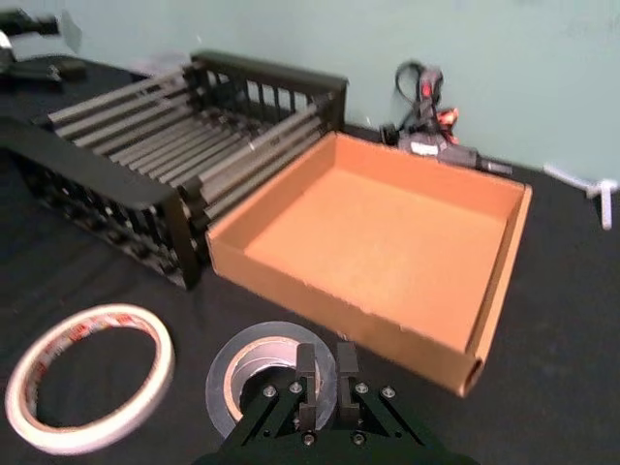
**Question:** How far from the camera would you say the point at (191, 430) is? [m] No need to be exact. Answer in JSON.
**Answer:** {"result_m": 0.21}

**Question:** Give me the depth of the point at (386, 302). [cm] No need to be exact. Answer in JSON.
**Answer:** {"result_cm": 28}

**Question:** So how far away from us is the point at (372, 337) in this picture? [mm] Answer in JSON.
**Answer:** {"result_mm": 245}

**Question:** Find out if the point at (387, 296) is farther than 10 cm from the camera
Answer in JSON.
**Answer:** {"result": true}

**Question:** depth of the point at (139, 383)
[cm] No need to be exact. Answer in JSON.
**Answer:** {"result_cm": 23}

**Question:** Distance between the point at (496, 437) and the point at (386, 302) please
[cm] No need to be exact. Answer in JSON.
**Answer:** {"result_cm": 11}

